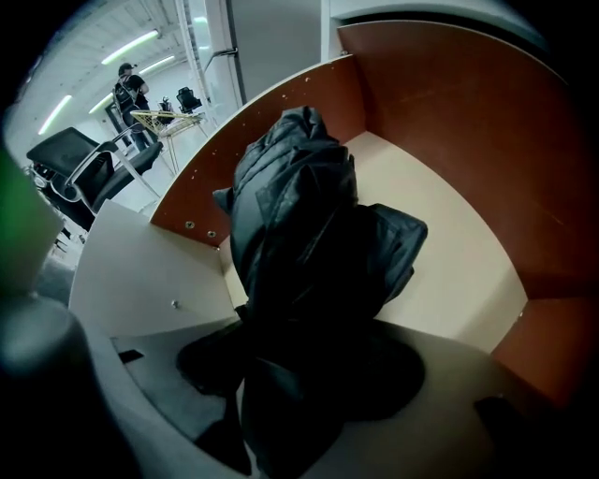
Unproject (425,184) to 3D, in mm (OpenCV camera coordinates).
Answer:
(124, -57, 107)

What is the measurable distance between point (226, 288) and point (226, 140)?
6.10 inches

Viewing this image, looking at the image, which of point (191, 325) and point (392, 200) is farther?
point (392, 200)

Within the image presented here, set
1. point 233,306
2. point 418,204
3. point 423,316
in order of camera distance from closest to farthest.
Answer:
point 423,316, point 418,204, point 233,306

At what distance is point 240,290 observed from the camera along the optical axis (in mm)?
150

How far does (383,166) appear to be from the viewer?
0.129 metres

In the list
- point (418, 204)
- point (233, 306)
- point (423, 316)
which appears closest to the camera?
point (423, 316)

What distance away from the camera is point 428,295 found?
0.086 metres

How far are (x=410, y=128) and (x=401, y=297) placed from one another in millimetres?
159

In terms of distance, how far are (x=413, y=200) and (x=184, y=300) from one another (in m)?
0.229

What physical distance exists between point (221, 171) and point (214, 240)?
94 millimetres

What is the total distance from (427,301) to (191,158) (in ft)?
0.743

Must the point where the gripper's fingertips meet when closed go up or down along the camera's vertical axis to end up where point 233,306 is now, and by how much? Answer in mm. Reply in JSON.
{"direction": "down", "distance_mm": 21}

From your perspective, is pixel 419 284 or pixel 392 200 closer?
pixel 419 284

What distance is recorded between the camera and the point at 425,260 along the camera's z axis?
0.307 feet

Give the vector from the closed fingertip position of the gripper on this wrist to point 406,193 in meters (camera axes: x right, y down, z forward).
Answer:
(0.109, -0.100, 0.007)

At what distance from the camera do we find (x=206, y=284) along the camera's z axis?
134 millimetres

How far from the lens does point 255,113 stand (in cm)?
9.1

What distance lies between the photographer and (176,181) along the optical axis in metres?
0.098

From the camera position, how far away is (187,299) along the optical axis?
105mm

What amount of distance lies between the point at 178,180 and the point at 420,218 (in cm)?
21.9

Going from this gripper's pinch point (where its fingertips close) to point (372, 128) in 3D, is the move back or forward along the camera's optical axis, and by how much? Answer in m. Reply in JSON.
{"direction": "forward", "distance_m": 0.029}

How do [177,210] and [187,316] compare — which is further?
[177,210]

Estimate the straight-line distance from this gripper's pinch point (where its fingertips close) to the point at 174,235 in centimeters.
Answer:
15.0

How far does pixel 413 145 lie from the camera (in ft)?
0.353

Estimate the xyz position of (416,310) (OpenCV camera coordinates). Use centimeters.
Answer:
(9.1, 5.3, 8.7)

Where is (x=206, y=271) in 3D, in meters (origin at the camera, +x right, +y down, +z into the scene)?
(-0.107, 0.034, 0.144)
